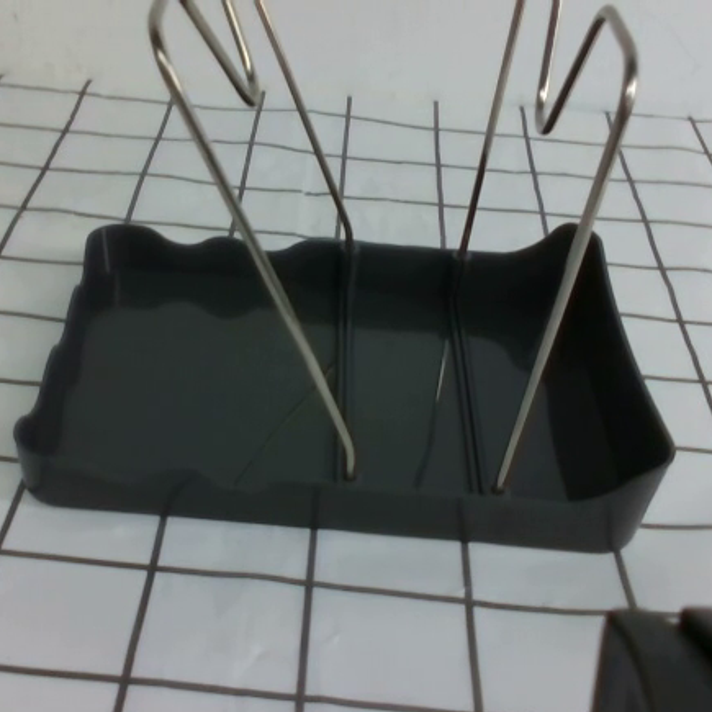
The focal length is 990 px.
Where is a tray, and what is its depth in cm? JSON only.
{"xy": [166, 351], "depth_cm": 37.6}
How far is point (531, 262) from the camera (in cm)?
39.6
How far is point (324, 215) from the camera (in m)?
0.459
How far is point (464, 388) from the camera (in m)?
0.370
